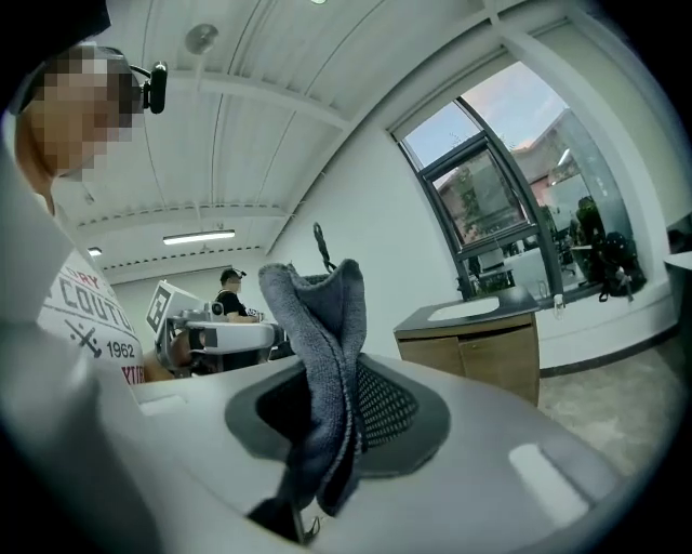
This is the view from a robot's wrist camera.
Measured from the camera, the closer of the spot at pixel x=354, y=200 and the spot at pixel x=306, y=210 is the spot at pixel x=354, y=200.
Of the spot at pixel x=287, y=153 and the spot at pixel x=238, y=243, nearest the camera position is the spot at pixel x=287, y=153.
The image puts the spot at pixel x=224, y=319 at a depth of 0.21 m.
In camera coordinates, the spot at pixel x=421, y=137 has a depth of 1.40 m.
The spot at pixel x=372, y=307 has a depth from the camera of 1.86 m.
The estimated distance from the spot at pixel x=238, y=243 to the spot at pixel x=224, y=319 is 4.40 m.
